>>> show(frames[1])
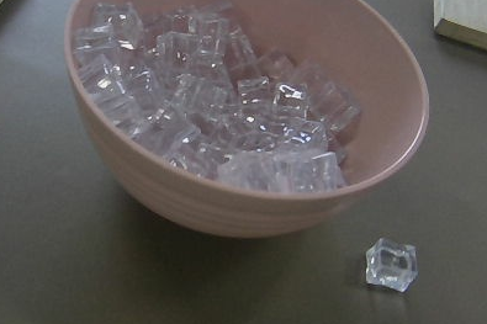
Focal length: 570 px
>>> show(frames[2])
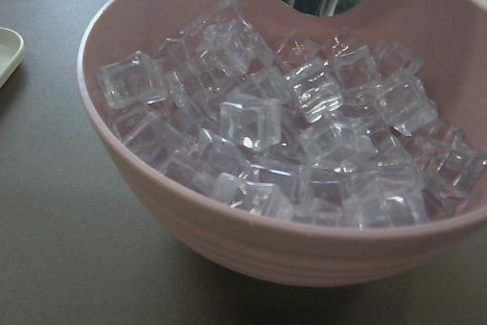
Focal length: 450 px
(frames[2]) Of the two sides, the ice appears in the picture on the left.
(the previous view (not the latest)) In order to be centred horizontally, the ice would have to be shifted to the left.
